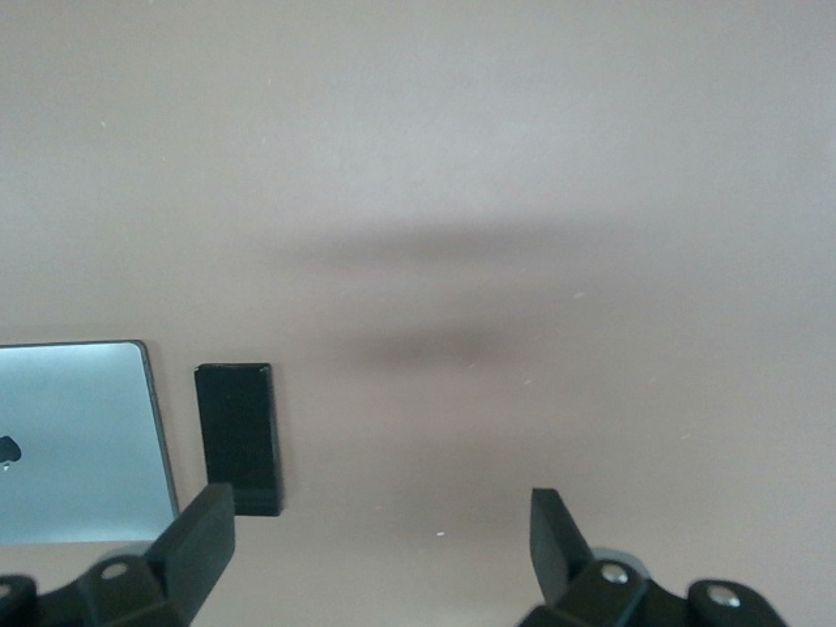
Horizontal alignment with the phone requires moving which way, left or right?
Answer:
left
